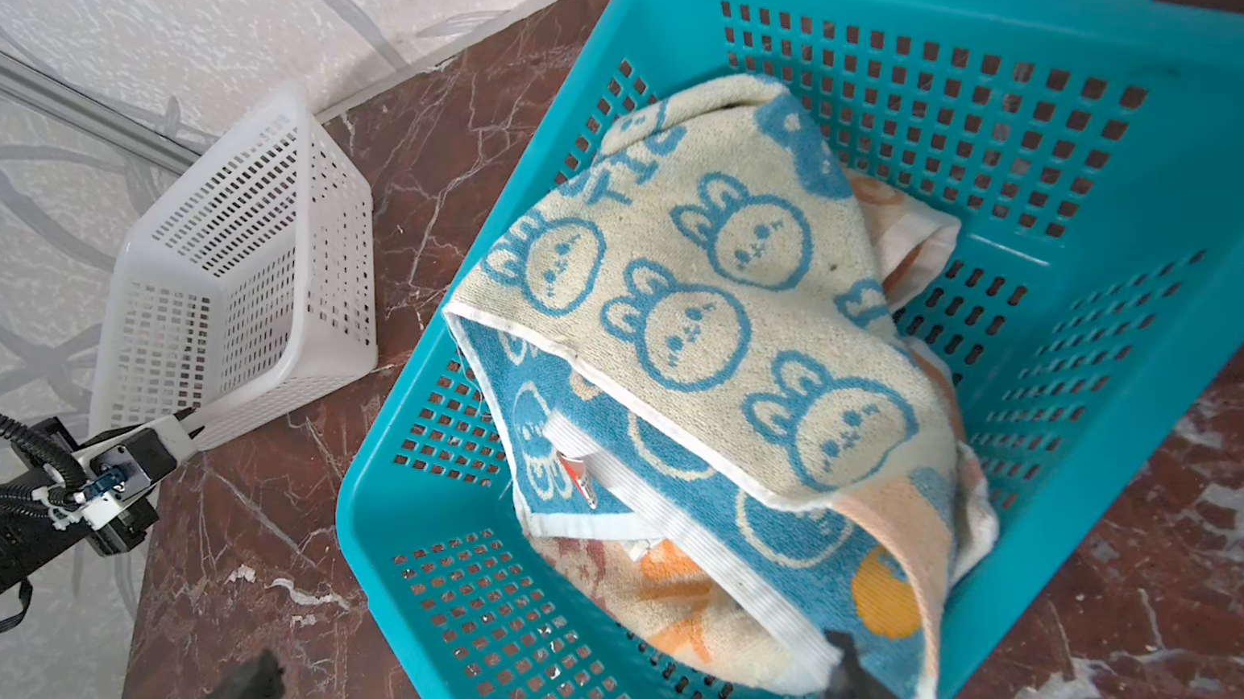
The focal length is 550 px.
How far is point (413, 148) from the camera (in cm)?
52.5
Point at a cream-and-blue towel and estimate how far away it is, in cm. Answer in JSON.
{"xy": [672, 324], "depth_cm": 24.5}
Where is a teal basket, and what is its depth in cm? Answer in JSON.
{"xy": [1118, 130], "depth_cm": 18.8}
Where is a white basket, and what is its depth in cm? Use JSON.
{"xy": [237, 332], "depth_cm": 63.5}
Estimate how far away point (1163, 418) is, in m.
0.15
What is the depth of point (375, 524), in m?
0.33
